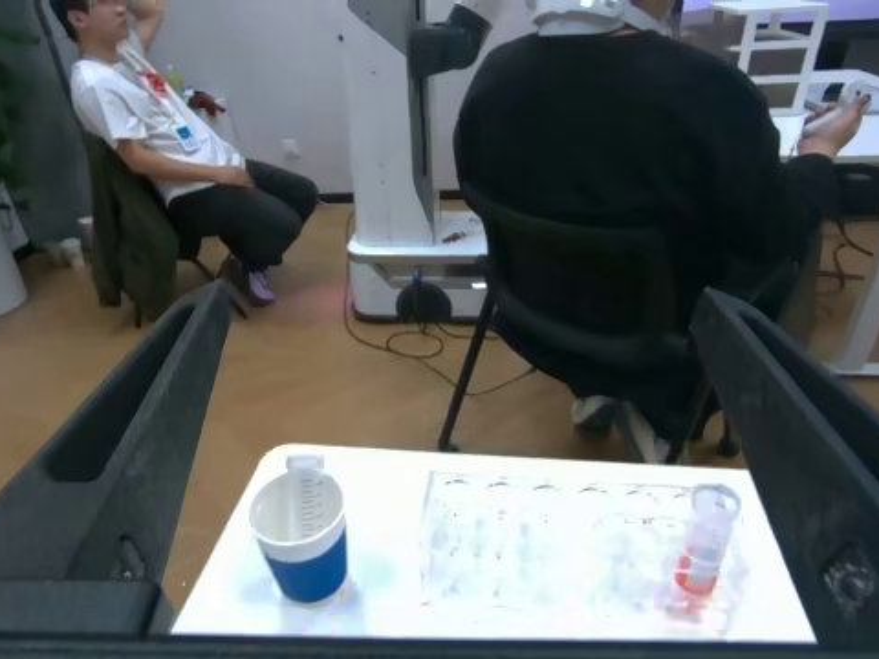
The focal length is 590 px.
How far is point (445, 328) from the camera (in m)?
2.19
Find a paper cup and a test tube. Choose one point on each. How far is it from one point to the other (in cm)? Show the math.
Paper cup: at (299, 509), depth ≈ 47.5 cm
Test tube: at (715, 500), depth ≈ 40.0 cm
Offset across the image ≈ 29.8 cm
Depth offset = 47.5 - 40.0 = 7.5 cm
Total distance = sqrt(offset across the image^2 + depth offset^2) = sqrt(29.8^2 + 7.5^2) = 30.7 cm
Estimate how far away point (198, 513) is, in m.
1.52
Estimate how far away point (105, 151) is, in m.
2.03
